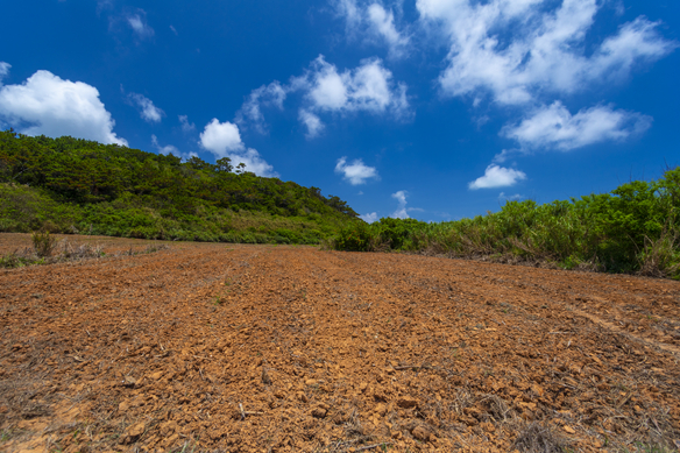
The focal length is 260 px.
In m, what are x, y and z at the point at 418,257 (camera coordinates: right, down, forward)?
(2.87, 1.15, 9.51)

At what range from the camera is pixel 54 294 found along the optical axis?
3136 mm

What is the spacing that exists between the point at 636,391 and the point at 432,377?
1033 millimetres

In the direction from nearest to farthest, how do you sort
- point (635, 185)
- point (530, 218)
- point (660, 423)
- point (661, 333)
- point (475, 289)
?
1. point (660, 423)
2. point (661, 333)
3. point (475, 289)
4. point (635, 185)
5. point (530, 218)

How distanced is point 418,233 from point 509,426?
12.1 meters

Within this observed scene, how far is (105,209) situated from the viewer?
2138 centimetres

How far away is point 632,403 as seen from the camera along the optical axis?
129 cm

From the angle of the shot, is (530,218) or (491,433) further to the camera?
(530,218)

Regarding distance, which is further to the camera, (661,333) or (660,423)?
(661,333)

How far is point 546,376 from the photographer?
153cm

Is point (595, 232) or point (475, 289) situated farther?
point (595, 232)

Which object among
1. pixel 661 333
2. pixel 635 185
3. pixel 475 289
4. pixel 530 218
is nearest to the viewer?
pixel 661 333

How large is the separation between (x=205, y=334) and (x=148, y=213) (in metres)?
25.6

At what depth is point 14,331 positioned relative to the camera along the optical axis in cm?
214

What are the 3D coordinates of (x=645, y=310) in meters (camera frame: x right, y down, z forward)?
(3.09, 0.85, 2.61)

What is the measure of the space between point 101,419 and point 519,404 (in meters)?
2.04

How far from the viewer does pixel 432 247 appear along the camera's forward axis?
11.5 meters

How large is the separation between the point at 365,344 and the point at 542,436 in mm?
1131

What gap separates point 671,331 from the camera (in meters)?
2.08

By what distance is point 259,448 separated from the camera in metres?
1.10

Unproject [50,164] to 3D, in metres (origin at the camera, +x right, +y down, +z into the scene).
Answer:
(-24.04, -5.10, 22.38)

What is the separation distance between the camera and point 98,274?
14.2 ft

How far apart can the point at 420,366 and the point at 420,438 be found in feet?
1.76
